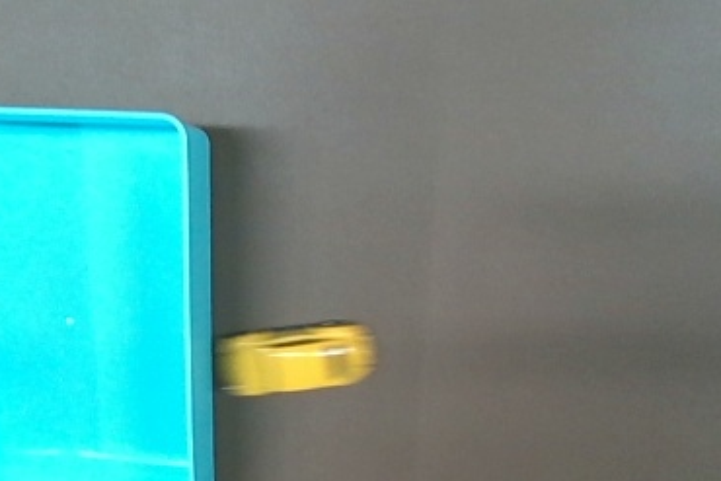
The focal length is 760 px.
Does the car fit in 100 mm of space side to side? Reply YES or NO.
YES
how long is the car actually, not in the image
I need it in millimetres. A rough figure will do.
About 121 mm, I think.
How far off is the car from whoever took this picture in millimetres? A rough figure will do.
Estimated at 575 mm.
